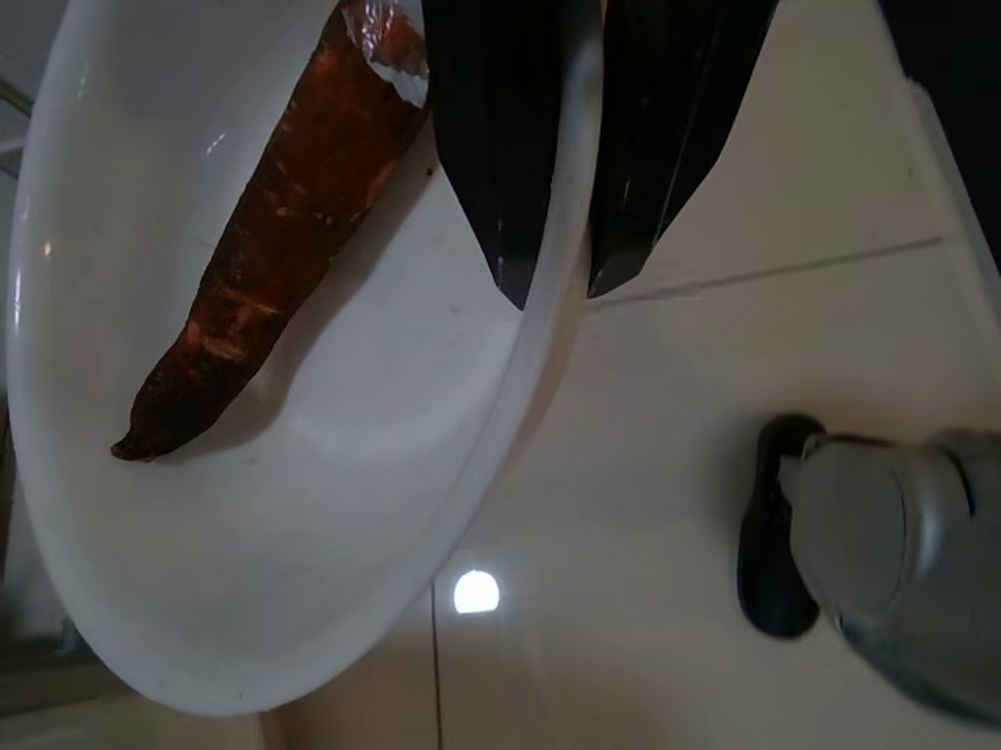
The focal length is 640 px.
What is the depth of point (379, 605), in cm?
8.5
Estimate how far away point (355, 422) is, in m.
0.139
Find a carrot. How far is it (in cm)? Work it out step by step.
Pixel: (268, 257)
Edges: (227, 223), (325, 272)
Size in pixels = √((325 − 227)² + (272 − 223)²) = 110 px
Actual size ≈ 2.2 cm
Depth = focal length × actual size / size in pixels = 640 × 2.2 / 110 = 12.8 cm
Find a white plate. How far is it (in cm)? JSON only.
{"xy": [313, 561], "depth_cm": 12.5}
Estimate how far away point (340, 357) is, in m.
0.141
